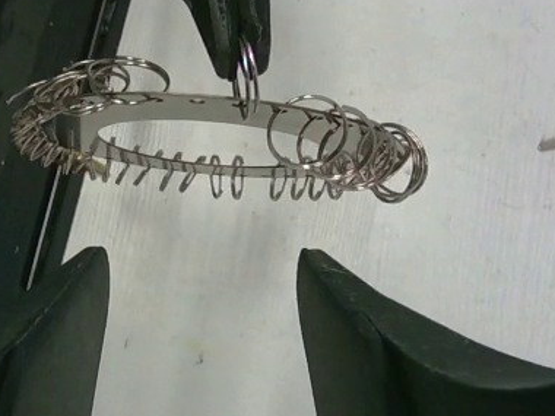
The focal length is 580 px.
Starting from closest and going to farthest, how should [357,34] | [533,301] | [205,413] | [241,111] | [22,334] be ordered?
1. [22,334]
2. [241,111]
3. [205,413]
4. [533,301]
5. [357,34]

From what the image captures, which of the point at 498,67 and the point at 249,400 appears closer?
the point at 249,400

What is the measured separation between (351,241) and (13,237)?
0.232 meters

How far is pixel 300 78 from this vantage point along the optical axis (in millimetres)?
415

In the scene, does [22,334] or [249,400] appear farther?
[249,400]

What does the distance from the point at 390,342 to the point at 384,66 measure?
359 millimetres

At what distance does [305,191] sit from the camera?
15.77 inches

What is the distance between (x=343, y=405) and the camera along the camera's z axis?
10.1 cm

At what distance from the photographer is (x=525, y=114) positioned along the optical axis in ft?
1.375

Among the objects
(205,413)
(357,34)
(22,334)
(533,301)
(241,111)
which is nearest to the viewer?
(22,334)

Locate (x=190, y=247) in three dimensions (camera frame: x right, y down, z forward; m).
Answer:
(-0.059, 0.027, 0.389)

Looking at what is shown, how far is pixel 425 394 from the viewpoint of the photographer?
0.217 ft

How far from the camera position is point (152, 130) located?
0.401 meters

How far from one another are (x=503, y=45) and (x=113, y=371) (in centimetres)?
35.4

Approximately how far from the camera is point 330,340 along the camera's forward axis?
109mm

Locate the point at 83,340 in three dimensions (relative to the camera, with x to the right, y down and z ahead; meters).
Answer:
(-0.040, 0.028, 0.117)

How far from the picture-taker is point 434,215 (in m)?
0.403

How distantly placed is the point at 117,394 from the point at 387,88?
28.0cm

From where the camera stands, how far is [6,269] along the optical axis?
0.379 metres

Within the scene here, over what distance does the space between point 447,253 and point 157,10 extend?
26.9 centimetres

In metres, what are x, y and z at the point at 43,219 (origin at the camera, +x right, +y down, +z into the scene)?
(-0.164, 0.008, 0.388)

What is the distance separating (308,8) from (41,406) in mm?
387

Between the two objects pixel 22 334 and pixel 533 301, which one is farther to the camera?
pixel 533 301
